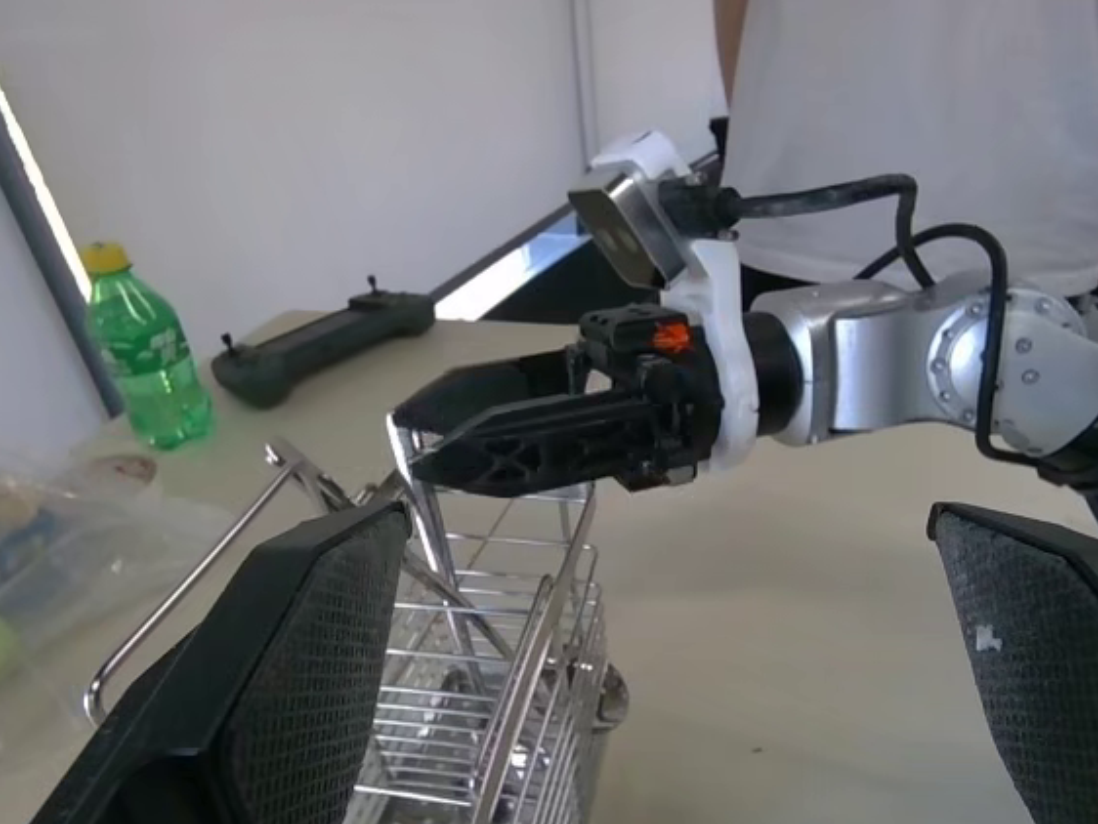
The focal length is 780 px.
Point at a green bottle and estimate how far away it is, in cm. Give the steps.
Pixel: (133, 321)
Edges: (98, 242), (185, 441)
Size in pixels = √((185 - 98)² + (441 - 242)²) = 217 px
Actual size ≈ 15.8 cm
Distance = focal length × actual size / size in pixels = 780 × 15.8 / 217 = 56.8 cm
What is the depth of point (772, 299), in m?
0.29
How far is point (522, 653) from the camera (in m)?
0.20
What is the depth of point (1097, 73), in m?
0.73
